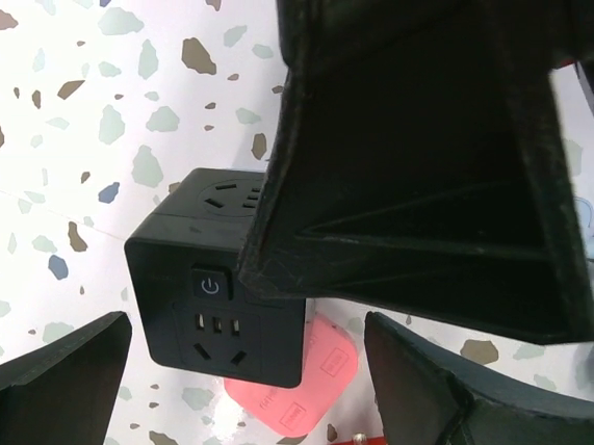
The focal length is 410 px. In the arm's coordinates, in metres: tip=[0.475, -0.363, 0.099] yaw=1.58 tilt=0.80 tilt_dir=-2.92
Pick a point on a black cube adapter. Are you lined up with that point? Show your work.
Black cube adapter: at (206, 326)
Where the gripper would land if lowered straight down: (245, 319)
Offset right in the picture ≈ -0.011 m
Offset up in the picture ≈ 0.000 m
Picture right, in the arm's axes = (cos(yaw), sin(yaw)) = (cos(1.58), sin(1.58)) = (-0.009, 1.000)
Picture up, in the arm's axes = (-sin(yaw), cos(yaw)) = (-1.000, -0.009)
Move = offset right × picture right + offset up × picture up = -0.011 × (-0.009, 1.000) + 0.000 × (-1.000, -0.009) = (0.000, -0.011) m
Target = tip + move = (0.475, -0.363) + (0.000, -0.011) = (0.475, -0.374) m
Length of the move = √(0.000² + (-0.011)²) = 0.011 m
Lined up (within 0.02 m)? 0.011 < 0.02, so yes
